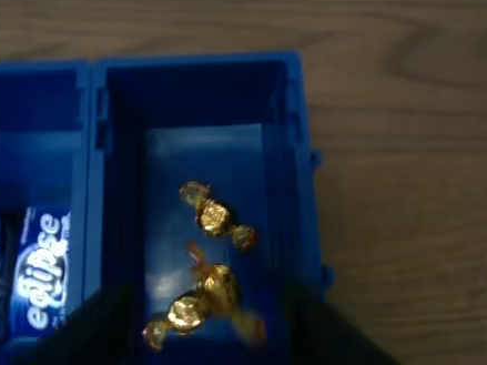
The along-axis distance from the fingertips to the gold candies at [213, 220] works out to 10.6 cm.
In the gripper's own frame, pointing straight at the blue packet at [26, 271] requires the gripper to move down.
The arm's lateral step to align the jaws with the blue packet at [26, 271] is 10.3 cm left.
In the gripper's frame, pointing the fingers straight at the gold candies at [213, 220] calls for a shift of 0.1 cm left and 5.8 cm down.
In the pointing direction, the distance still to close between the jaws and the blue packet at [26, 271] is 7.2 cm.
